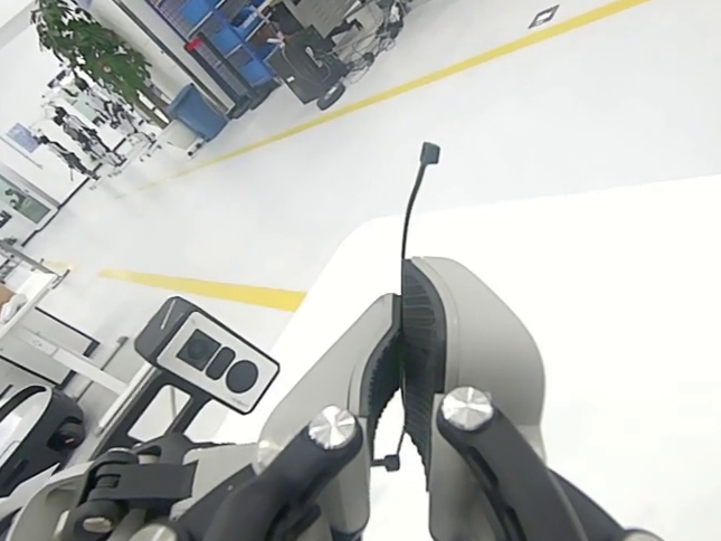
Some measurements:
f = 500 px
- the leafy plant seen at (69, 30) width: 0.54 metres
